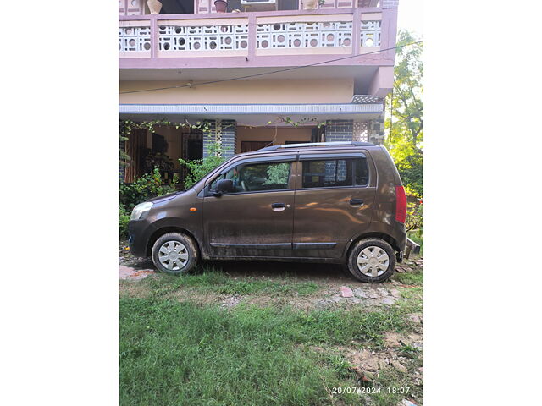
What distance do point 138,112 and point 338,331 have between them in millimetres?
3668

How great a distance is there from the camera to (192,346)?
1.64 metres

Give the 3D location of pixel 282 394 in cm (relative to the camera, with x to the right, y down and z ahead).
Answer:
(5, 91, 131)

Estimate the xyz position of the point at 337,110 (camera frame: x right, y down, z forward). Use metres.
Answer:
(0.93, -1.30, 3.85)

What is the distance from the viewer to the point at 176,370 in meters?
1.45

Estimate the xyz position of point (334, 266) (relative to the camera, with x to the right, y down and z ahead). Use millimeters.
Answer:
(686, 677, 2953)

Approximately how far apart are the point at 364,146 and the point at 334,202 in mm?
637

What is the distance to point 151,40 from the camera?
368 cm

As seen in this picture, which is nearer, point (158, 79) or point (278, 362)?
point (278, 362)

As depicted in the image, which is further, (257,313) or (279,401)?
(257,313)

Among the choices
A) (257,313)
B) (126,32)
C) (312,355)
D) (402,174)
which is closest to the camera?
(312,355)

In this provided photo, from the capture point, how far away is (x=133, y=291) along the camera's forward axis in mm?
2443

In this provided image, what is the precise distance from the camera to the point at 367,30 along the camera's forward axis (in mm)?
2914

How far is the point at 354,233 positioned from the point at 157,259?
6.66ft

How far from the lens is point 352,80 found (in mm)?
3811

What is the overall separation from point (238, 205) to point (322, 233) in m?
0.87

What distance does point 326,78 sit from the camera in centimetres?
393

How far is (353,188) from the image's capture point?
2617mm

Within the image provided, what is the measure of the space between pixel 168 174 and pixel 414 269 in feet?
9.88

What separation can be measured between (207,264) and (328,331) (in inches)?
63.1

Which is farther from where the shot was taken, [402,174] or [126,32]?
[126,32]

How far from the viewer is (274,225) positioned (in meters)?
2.70

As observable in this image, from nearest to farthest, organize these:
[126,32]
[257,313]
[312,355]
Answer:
[312,355]
[257,313]
[126,32]
